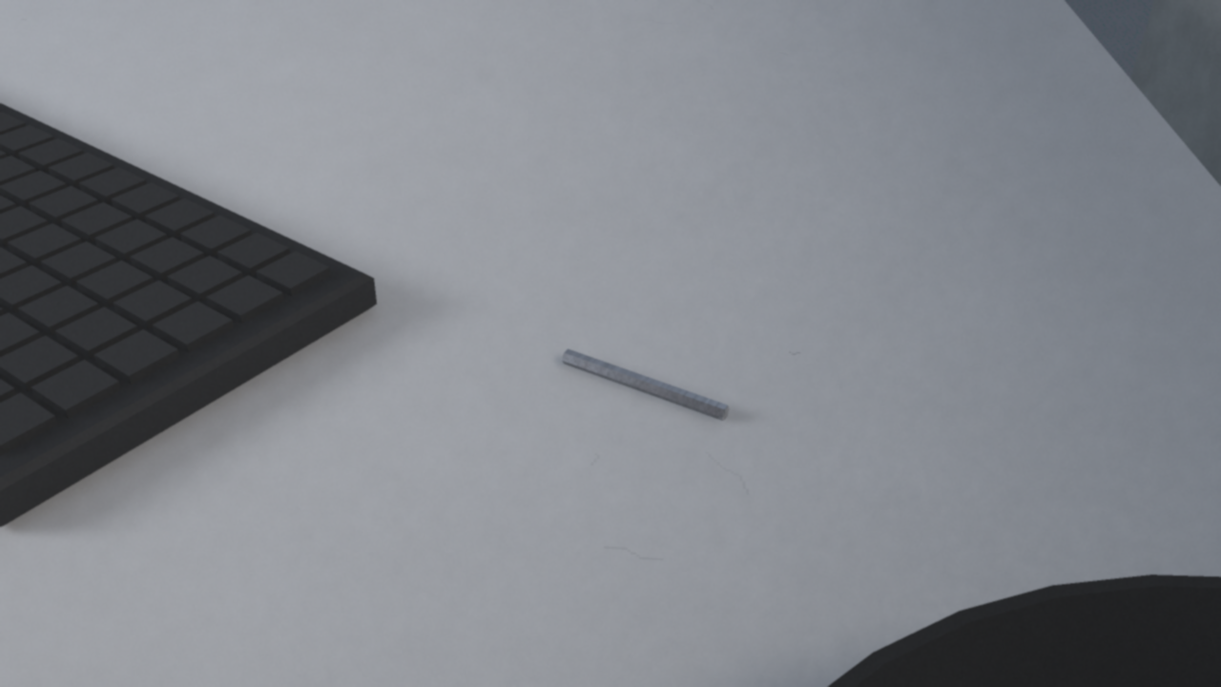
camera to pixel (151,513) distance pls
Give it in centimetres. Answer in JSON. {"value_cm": 29}
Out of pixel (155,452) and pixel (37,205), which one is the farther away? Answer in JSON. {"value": "pixel (37,205)"}
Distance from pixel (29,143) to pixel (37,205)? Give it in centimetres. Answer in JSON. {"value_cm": 5}
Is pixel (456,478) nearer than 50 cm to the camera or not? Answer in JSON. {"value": true}
